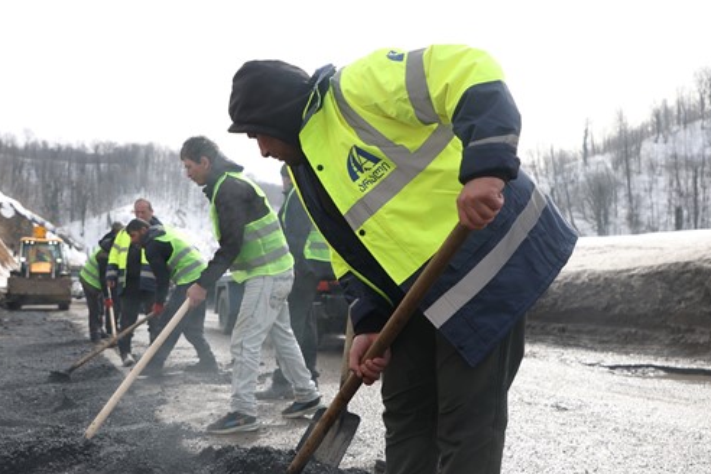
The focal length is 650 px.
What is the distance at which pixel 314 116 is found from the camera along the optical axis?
226cm

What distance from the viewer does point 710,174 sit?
52.1 metres

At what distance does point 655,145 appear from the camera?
6208 cm

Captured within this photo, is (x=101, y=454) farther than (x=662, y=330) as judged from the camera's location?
No

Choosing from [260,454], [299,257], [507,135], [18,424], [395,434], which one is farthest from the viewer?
[299,257]

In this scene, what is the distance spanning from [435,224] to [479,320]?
31 centimetres

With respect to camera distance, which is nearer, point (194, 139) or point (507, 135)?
point (507, 135)

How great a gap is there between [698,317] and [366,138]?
6.56 m

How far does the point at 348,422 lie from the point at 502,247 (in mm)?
910

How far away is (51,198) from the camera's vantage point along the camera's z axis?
75.5m

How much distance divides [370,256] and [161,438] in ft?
7.17

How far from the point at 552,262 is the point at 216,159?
3047 millimetres

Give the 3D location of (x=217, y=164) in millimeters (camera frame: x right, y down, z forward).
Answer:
(-972, -513, 4528)

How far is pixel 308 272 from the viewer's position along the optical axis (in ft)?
18.2

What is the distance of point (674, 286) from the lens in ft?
25.8

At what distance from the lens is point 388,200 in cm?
202

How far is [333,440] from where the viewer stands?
2363 millimetres

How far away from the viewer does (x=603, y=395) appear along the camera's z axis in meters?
5.01

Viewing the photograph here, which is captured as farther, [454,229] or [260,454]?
[260,454]

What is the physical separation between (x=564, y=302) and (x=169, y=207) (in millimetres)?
72954

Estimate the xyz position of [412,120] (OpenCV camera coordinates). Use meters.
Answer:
(0.17, -0.35, 1.99)

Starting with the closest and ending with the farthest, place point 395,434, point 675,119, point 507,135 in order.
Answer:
point 507,135 → point 395,434 → point 675,119

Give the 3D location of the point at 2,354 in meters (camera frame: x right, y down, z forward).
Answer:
(-4.48, 1.49, 7.91)
